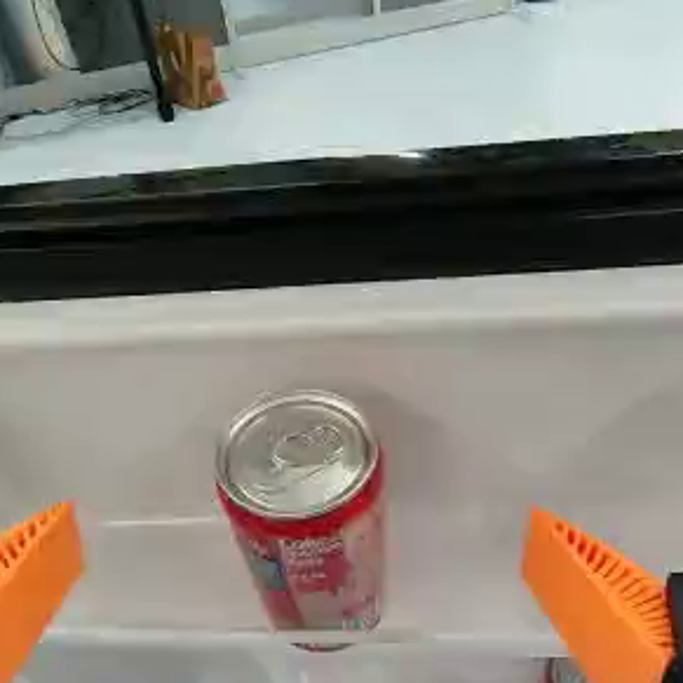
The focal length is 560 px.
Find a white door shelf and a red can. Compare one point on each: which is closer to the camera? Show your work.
White door shelf: at (5, 404), depth ≈ 23.6 cm
Red can: at (308, 524), depth ≈ 16.9 cm
Depths: 16.9 < 23.6
Answer: red can
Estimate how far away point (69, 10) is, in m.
2.52
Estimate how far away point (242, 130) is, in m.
2.41
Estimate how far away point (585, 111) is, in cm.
213.3
